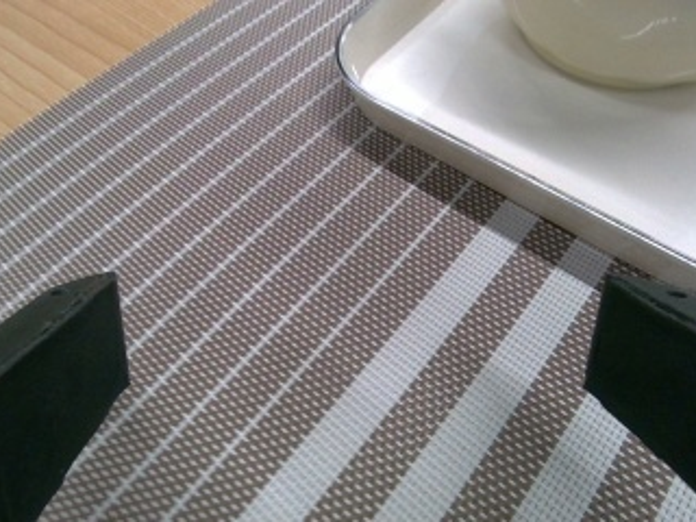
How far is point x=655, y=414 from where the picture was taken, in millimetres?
roughly 77 millimetres
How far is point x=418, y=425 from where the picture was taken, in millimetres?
roughly 116 millimetres
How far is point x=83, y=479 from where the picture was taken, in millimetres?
roughly 107 millimetres
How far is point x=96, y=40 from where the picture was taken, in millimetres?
roughly 190 millimetres
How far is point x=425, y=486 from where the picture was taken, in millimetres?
roughly 109 millimetres
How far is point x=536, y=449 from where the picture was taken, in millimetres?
roughly 114 millimetres
